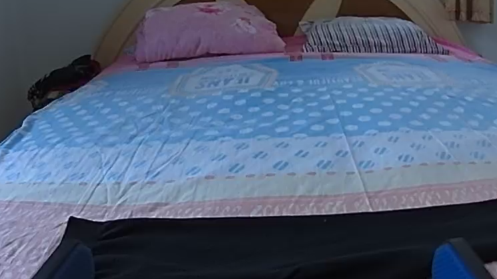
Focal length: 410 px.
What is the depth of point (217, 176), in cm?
66.4
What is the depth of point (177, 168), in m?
0.703
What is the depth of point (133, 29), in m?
1.992
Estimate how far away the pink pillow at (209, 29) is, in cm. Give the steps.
Real size ≈ 57.5 cm
Endpoints: (137, 35), (274, 24)
Size in the image = √((274 − 137)² + (35 − 24)²) = 137 px
Distance = focal length × real size / size in the image = 410 × 57.5 / 137 = 172.1 cm
